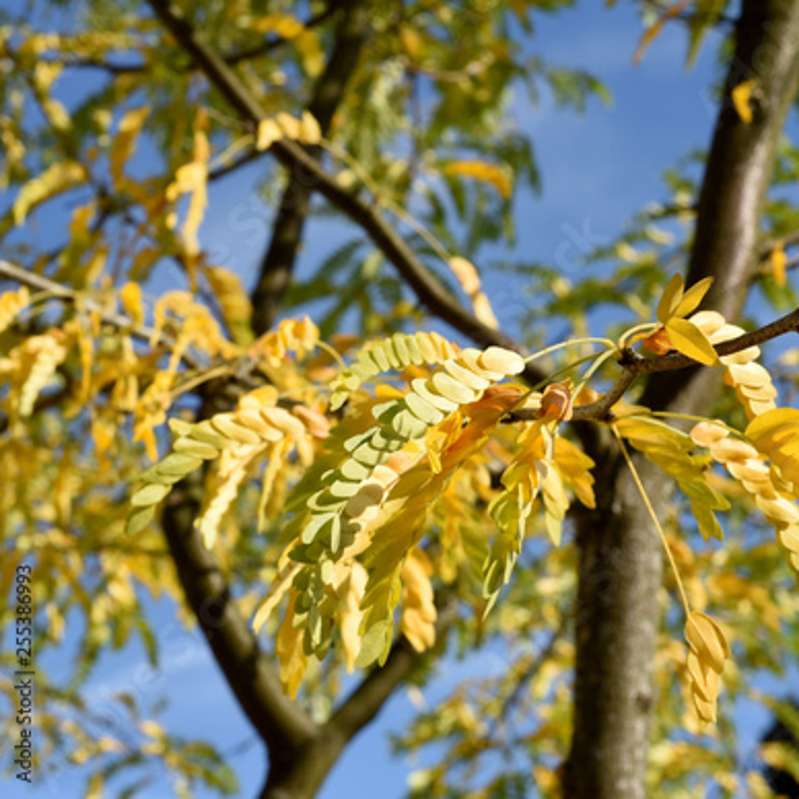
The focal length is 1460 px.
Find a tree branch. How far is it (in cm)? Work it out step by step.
Location: (231, 631)
Edge pixels: (169, 495), (289, 750)
Size in pixels = √((289 - 169)² + (750 - 495)²) = 282 px
Actual size ≈ 35.0 cm
Distance from the camera = focal length · actual size / size in pixels = 1460 · 35.0 / 282 = 181.2 cm
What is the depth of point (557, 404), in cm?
95.3
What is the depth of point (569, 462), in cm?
105.8
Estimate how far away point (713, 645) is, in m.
0.962
